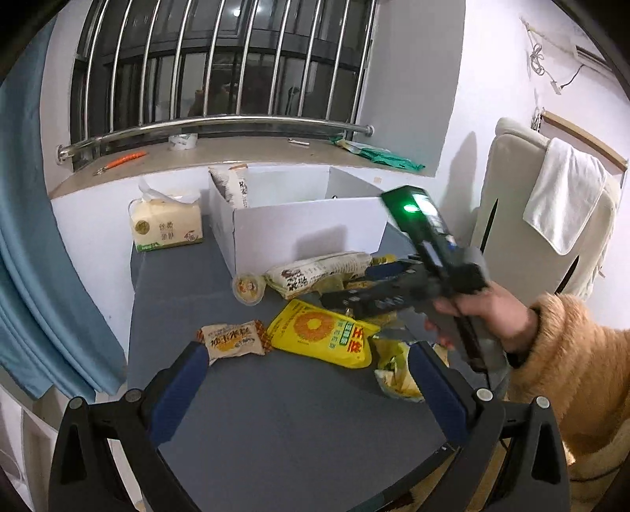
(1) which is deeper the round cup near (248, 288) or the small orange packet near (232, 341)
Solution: round cup
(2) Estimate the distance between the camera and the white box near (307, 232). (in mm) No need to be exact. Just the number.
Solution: 349
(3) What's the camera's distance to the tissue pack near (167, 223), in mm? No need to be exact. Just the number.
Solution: 362
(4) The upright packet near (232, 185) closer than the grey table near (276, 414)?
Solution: no
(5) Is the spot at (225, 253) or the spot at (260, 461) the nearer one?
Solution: spot at (260, 461)
